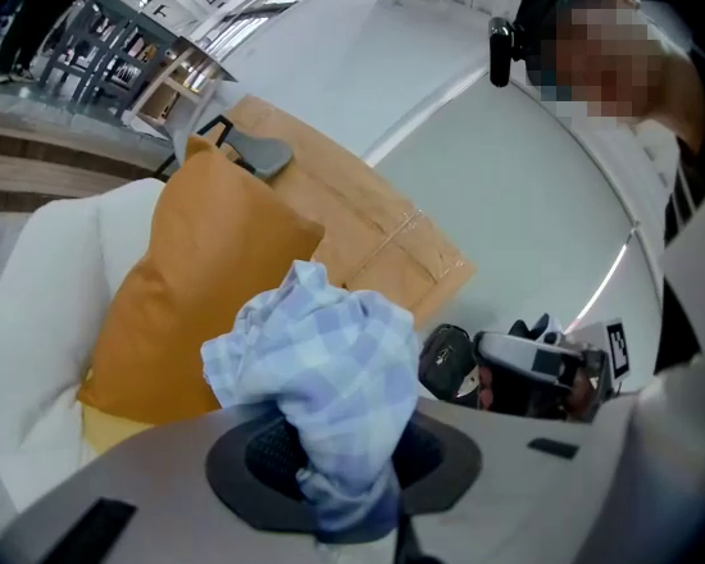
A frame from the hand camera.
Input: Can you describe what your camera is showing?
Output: A light blue and white checked cloth is at my gripper, with an orange cushion on a white seat, a flat brown sheet behind it, and a person with a blurred face at the upper right.
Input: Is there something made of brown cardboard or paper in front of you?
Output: Yes, there is
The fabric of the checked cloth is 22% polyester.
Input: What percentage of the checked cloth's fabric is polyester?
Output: 22%
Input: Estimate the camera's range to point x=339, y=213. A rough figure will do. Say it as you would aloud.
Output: ninety-eight centimetres
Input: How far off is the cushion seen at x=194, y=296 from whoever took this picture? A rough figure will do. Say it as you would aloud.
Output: twenty-two centimetres
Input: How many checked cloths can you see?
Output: Just one
